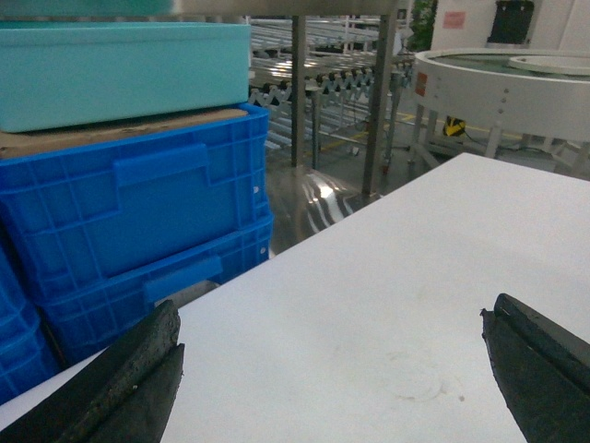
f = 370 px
Need depth of the surface at <237, 181> from the camera. Tell me briefly. I'd say 0.499m.
Need depth of the turquoise box at <121, 68> from the camera. Tell me briefly. I'd say 0.421m.
Need depth of the large round white machine at <506, 87> from the camera. Tell me briefly. I'd say 1.600m.
Need depth of the surface at <530, 321> from the camera. Tell me briefly. I'd say 0.087m.
Need depth of the surface at <213, 354> from the camera. Tell me briefly. I'd say 0.397m.
